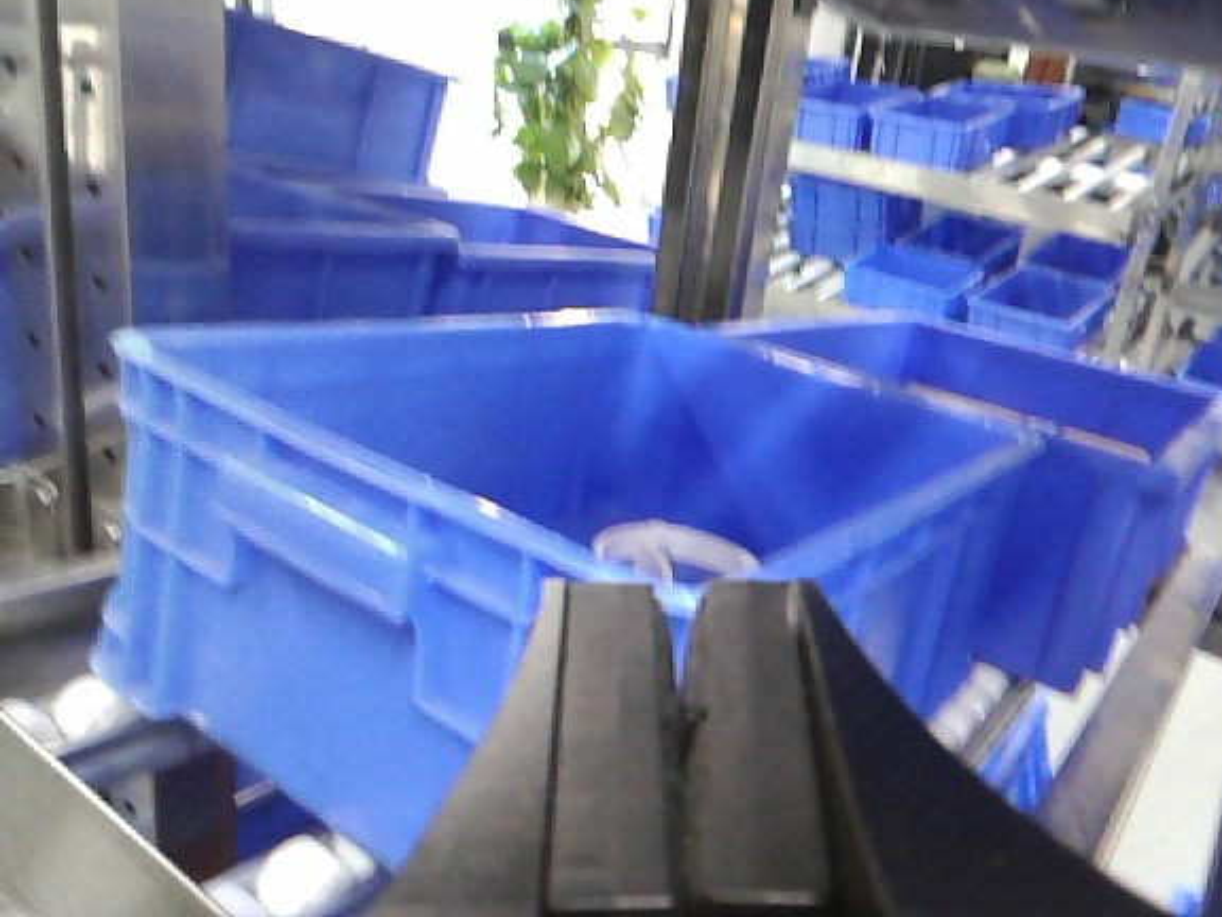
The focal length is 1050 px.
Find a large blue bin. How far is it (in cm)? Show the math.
Position in the image: (319, 105)
Edges: (310, 168), (338, 43)
Apparent size = sqrt((338 - 310)**2 + (168 - 43)**2) = 128 px
Physical size ~ 15.5 cm
Distance from the camera = focal length * physical size / apparent size = 1050 * 15.5 / 128 = 127.1 cm
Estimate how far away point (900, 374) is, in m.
1.155
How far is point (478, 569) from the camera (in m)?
0.361
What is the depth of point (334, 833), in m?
0.449
